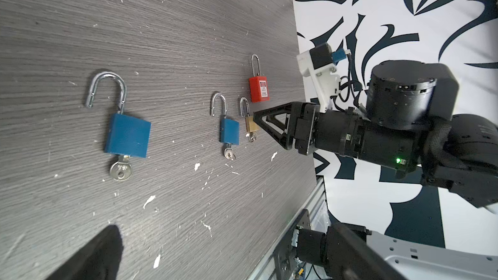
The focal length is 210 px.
- In standard image coordinates, where y grows downward, which of the round black motor housing near [404, 92] or the small green light near [398, 160] has the smaller y value?
[A] the small green light
[B] the round black motor housing
- B
- In top-left-origin pixel coordinates, is the y of the small green light near [398, 160] minus the y of the round black motor housing near [404, 92] negative or positive?
[A] positive
[B] negative
- A
- Would tapping the small green light near [398, 160] from the left move it closer to the middle of the image?
[A] no
[B] yes
- A
